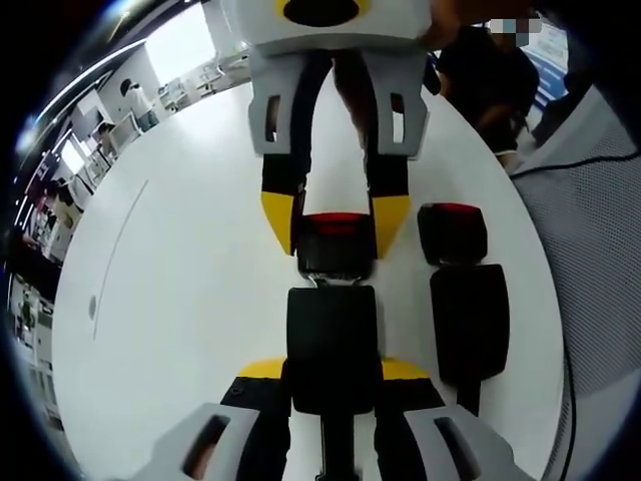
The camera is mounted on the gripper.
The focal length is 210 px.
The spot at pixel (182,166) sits 24.7 centimetres from the camera.
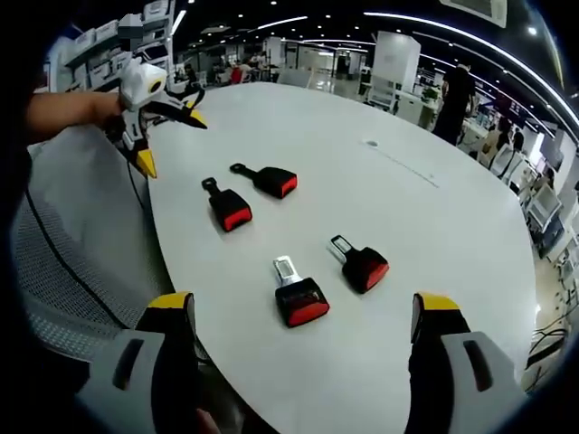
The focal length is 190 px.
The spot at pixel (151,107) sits 22.3 centimetres from the camera.
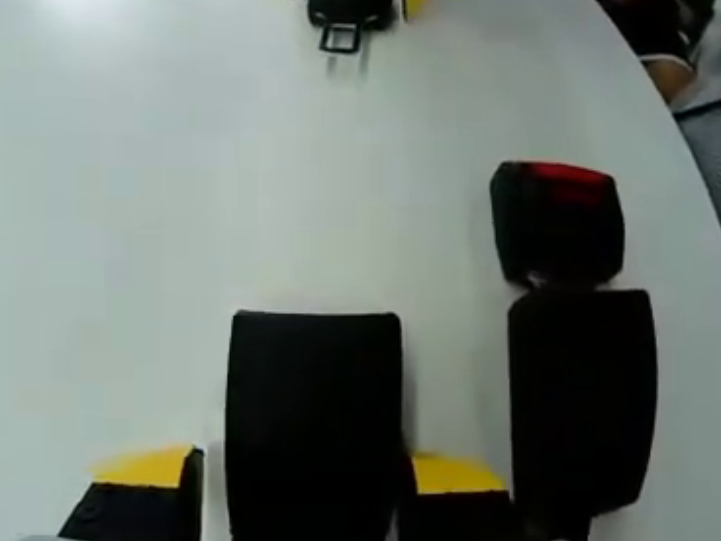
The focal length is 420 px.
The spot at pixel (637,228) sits 16.9 centimetres from the camera.
